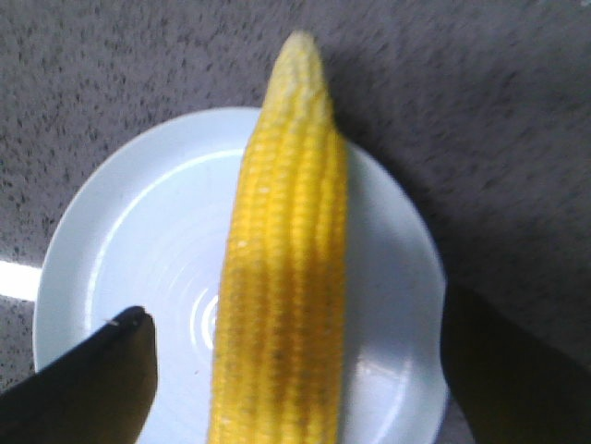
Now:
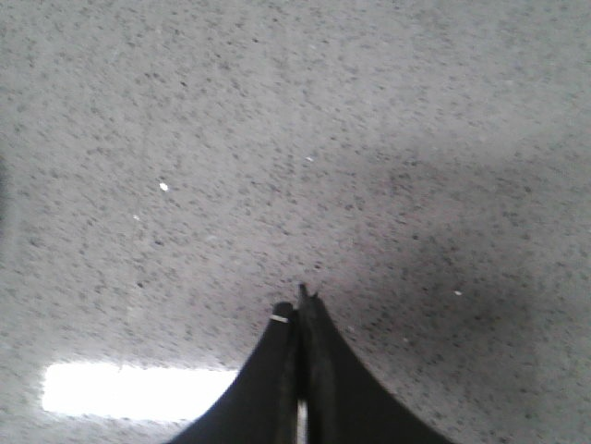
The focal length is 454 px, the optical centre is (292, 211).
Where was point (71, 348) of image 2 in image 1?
out of view
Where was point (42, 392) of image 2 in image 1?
out of view
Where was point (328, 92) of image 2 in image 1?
out of view
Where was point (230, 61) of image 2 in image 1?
out of view
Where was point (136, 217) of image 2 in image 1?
out of view
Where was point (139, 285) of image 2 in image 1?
out of view
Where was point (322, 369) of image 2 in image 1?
on the gripper
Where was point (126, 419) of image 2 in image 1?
out of view
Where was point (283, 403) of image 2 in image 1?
on the gripper
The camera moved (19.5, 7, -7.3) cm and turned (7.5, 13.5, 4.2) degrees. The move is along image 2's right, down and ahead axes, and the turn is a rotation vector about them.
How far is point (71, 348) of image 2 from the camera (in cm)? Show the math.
In image 1: out of view, so can't triangulate
Depth by eye ≈ 24.4 cm
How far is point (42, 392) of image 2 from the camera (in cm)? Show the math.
In image 1: out of view, so can't triangulate
Depth by eye ≈ 24.0 cm
